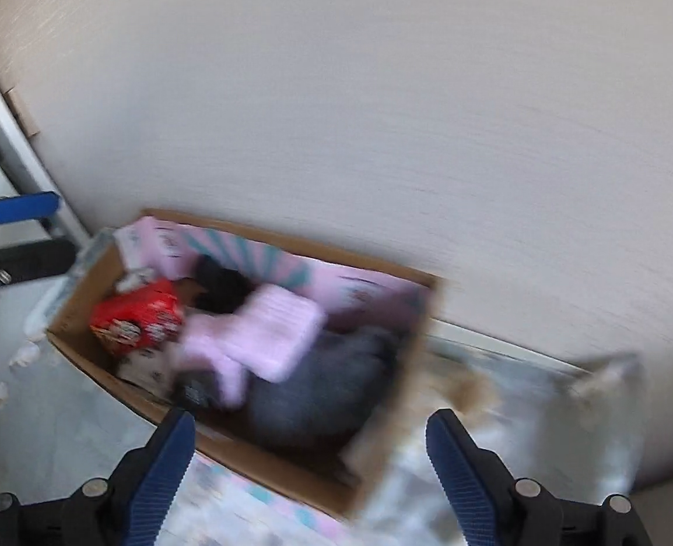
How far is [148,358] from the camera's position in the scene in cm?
28.5

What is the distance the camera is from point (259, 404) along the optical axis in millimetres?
240

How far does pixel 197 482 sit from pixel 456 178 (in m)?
0.30

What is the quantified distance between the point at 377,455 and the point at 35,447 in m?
0.38

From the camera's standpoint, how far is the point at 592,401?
21.7 cm

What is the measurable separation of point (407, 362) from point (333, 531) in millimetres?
146

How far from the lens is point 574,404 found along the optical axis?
0.758 ft

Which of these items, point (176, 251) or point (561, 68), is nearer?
point (561, 68)

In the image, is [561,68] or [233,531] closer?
[561,68]

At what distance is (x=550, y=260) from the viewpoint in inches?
7.27

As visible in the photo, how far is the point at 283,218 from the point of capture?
26.8 centimetres

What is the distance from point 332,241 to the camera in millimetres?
263

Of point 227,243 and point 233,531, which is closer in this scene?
point 233,531

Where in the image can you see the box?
(279,471)

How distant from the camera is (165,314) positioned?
0.28m

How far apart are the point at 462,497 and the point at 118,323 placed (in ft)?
0.98

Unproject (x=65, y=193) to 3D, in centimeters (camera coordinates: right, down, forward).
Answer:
(-36.3, -12.3, 37.5)

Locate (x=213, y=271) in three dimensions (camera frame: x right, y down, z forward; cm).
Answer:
(-11.4, -0.3, 31.9)
